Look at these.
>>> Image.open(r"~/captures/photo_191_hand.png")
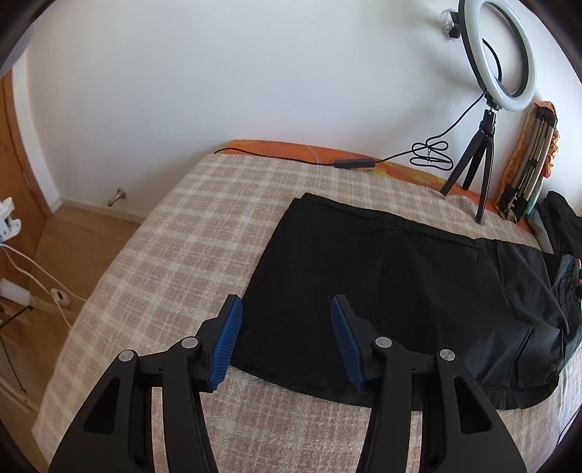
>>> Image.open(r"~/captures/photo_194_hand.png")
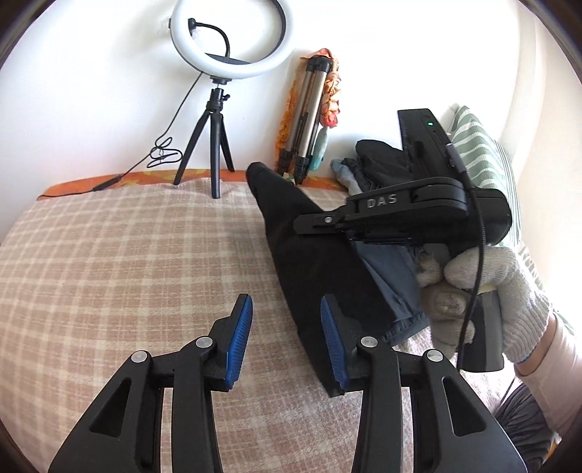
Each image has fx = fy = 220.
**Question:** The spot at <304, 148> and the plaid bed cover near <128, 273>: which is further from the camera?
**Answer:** The spot at <304, 148>, I'd say.

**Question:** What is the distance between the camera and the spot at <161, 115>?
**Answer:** Somewhere near 36.5 centimetres.

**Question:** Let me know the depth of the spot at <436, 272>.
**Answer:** Its depth is about 13.0 centimetres.

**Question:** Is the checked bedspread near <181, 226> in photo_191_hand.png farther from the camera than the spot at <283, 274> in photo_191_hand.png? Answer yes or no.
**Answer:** yes

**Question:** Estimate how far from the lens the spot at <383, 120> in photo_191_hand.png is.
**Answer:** 35.1 centimetres, roughly.

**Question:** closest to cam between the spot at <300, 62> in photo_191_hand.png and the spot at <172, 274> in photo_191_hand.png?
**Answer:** The closer one is the spot at <172, 274> in photo_191_hand.png.

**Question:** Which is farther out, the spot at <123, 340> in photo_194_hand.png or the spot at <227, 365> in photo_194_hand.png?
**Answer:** The spot at <123, 340> in photo_194_hand.png is further away.

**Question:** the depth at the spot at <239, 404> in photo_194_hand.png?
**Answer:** 14.7 centimetres from the camera.

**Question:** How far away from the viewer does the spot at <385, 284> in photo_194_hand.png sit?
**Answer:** Approximately 27.9 centimetres.

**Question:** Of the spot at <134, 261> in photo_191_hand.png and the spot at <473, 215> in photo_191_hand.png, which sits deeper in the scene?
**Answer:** That would be the spot at <473, 215> in photo_191_hand.png.

